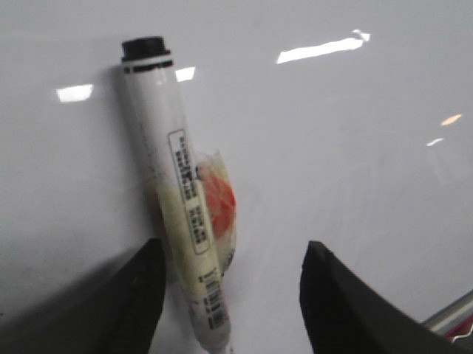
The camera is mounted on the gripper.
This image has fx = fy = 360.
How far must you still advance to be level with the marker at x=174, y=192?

8 millimeters

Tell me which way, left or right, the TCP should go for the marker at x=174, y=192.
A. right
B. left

B

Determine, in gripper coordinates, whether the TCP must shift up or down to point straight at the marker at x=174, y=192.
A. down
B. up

B

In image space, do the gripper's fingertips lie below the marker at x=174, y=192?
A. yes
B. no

A

